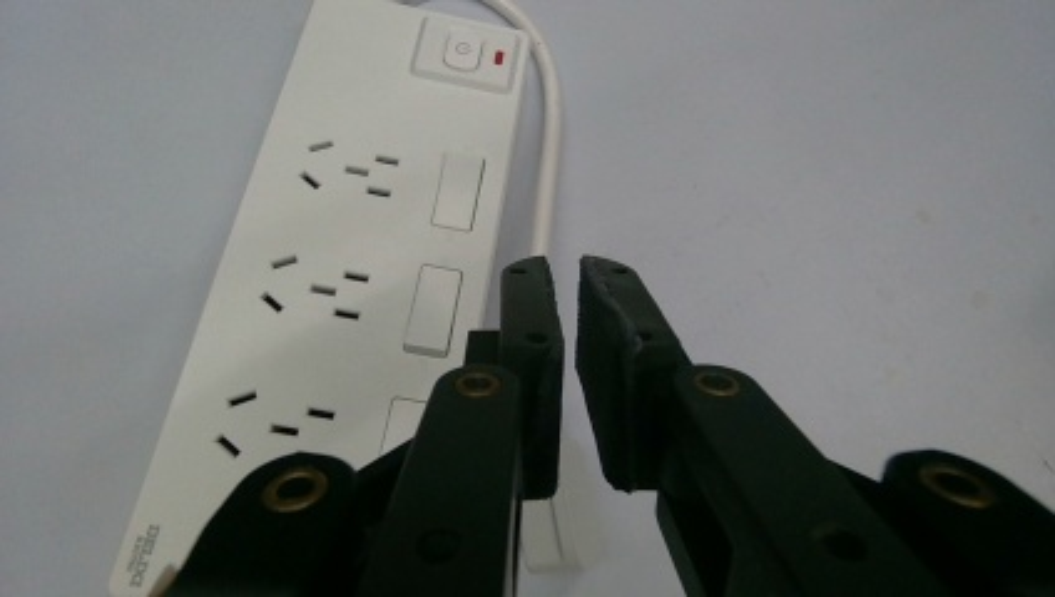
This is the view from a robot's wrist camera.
Input: If the robot turns its camera a little to the right, does the power strip move toward the middle of the view? Answer in JSON.
Output: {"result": "no"}
Input: Which side of the power strip would you tap to send it toward the middle of the picture, right or left? Answer in JSON.
Output: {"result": "left"}
